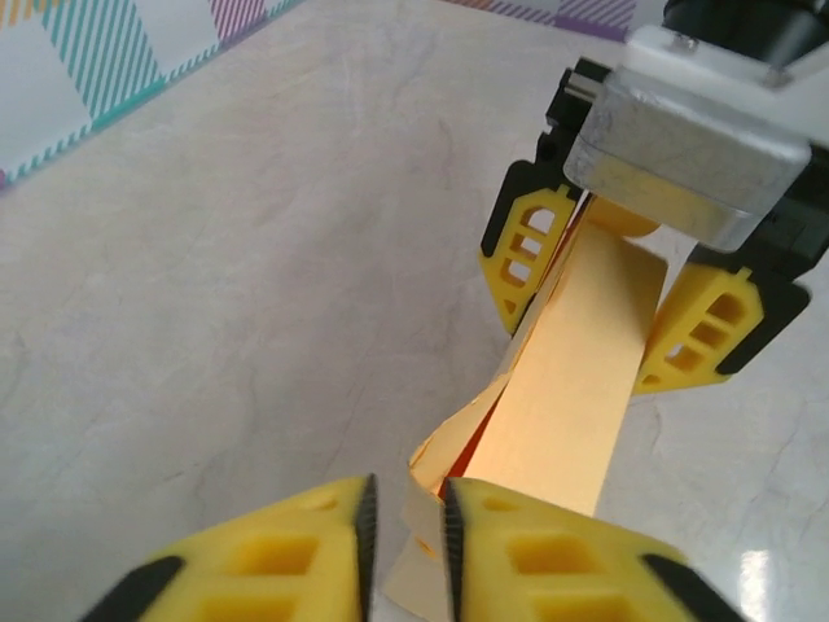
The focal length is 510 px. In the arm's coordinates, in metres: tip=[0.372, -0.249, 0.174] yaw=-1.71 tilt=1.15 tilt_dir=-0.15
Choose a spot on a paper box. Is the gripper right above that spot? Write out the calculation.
Paper box: at (570, 389)
Where the gripper would land: below the picture
Error right in the picture ≈ 0.056 m
Error up in the picture ≈ 0.057 m
Picture right, in the arm's axes = (cos(yaw), sin(yaw)) = (cos(-1.71), sin(-1.71)) = (-0.139, -0.990)
Picture up, in the arm's axes = (-sin(yaw), cos(yaw)) = (0.990, -0.139)
Move = error right × picture right + error up × picture up = 0.056 × (-0.139, -0.990) + 0.057 × (0.990, -0.139) = (0.049, -0.063) m
New position = tip + move = (0.372, -0.249) + (0.049, -0.063) = (0.421, -0.312) m
Length of the move = √(0.049² + (-0.063)²) = 0.080 m
Lined up (within 0.02 m)? 0.080 ≥ 0.02, so no
